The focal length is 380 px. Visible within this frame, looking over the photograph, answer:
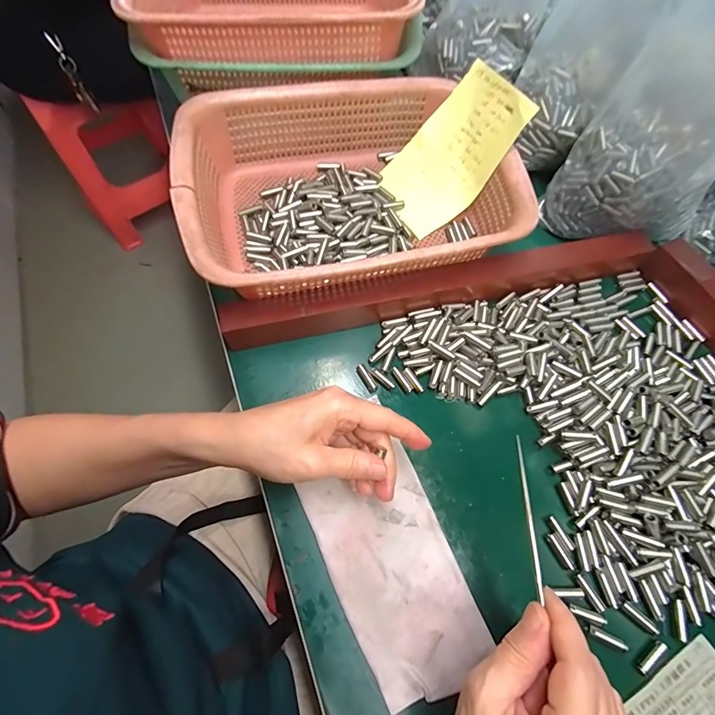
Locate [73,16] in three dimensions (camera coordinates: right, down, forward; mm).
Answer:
(-559, -671, 756)

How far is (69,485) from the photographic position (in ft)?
0.871

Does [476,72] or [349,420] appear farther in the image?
[476,72]

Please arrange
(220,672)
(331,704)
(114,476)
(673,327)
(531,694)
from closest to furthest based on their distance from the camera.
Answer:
(531,694) < (331,704) < (114,476) < (220,672) < (673,327)

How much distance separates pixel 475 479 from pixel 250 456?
0.177 metres

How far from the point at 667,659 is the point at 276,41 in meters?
0.586

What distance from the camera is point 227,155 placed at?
1.283 feet

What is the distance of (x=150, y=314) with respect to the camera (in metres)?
1.415

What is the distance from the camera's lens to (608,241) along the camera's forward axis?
0.361 metres

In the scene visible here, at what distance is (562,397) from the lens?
317 mm

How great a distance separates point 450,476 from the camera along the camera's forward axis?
30.3cm

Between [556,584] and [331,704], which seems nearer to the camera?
[331,704]

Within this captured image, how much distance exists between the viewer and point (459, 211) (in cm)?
39.5

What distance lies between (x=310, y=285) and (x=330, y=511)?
179mm

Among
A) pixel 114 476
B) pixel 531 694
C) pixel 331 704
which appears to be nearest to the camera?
pixel 531 694

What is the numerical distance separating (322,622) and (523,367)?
0.246 meters

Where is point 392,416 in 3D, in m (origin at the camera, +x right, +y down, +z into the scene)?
(0.023, 0.039, 0.254)

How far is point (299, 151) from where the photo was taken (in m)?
0.416

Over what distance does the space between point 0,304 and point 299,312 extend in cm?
185.9

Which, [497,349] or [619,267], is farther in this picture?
[619,267]

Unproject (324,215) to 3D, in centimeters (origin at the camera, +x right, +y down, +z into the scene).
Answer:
(-3.2, -13.7, 37.2)

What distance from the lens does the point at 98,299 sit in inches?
52.97

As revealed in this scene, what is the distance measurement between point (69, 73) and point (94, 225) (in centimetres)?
51.8
